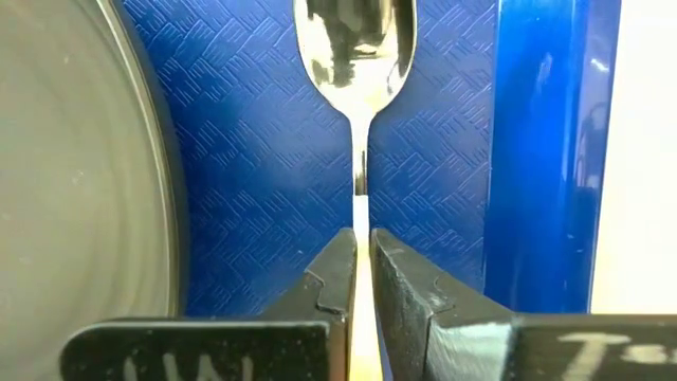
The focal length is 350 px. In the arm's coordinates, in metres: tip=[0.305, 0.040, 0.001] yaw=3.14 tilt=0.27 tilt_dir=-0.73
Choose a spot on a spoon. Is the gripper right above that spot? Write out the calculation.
Spoon: at (355, 64)
Where the gripper would land: (373, 237)
Error right in the image: about -0.005 m
Error up in the image: about 0.057 m
Image right, in the arm's axes = (cos(yaw), sin(yaw)) = (cos(3.14), sin(3.14)) = (-1.000, 0.002)
Image up, in the arm's axes = (-sin(yaw), cos(yaw)) = (-0.002, -1.000)
Move = error right * image right + error up * image up = -0.005 * (-1.000, 0.002) + 0.057 * (-0.002, -1.000) = (0.005, -0.057) m
Target = tip + move = (0.305, 0.040) + (0.005, -0.057) = (0.310, -0.017) m
Distance to move = sqrt(0.005^2 + (-0.057)^2) = 0.057 m
Lined up (within 0.02 m)? 0.057 >= 0.02, so no
